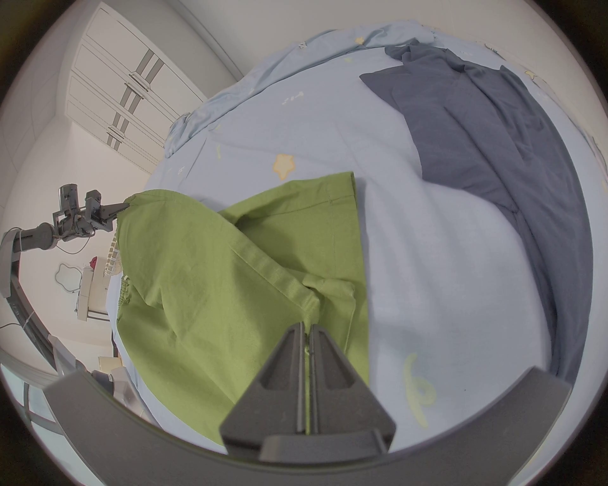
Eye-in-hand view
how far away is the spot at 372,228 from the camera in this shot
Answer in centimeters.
11.8 centimeters
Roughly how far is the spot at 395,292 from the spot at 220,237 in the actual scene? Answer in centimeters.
14.7 centimeters
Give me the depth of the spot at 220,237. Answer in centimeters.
14.0 centimeters
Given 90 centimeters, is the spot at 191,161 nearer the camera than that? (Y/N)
Y
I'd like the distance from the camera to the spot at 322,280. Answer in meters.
0.109 meters
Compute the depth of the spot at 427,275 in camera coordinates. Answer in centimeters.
9.1 centimeters
